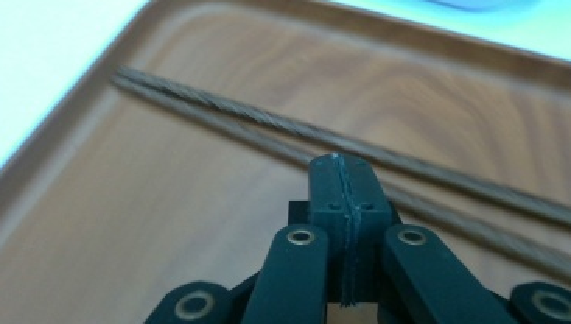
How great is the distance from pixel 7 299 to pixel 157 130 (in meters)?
0.076

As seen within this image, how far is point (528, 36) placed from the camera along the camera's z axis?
0.455 feet

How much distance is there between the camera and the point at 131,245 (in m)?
0.120

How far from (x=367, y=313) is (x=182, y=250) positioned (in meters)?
0.064

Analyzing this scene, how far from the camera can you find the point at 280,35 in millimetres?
153

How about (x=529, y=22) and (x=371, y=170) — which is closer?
(x=371, y=170)

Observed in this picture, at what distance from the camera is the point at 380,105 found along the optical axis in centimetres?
13.2

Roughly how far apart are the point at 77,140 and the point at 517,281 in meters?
0.168

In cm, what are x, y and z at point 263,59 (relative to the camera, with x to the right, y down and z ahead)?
(-0.9, -4.5, 14.8)

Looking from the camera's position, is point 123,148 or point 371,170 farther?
point 123,148

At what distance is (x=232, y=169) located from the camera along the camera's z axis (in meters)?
0.128

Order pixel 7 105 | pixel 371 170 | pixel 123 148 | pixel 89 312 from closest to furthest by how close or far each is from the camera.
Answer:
1. pixel 371 170
2. pixel 89 312
3. pixel 123 148
4. pixel 7 105

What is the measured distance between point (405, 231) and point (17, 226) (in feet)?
0.447

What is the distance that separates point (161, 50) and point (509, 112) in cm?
15.0

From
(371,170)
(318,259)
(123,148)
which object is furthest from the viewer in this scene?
(123,148)

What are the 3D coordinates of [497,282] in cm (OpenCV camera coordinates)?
(6.6, 3.8, 10.2)

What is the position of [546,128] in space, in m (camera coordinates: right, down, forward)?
(0.098, -0.013, 0.121)

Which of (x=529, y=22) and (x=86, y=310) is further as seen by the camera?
(x=529, y=22)

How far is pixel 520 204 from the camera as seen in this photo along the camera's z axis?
110 mm

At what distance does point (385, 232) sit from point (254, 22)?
124 mm

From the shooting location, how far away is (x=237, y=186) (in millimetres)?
125

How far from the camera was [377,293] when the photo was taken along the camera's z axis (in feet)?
0.252

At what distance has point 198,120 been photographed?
0.139 metres
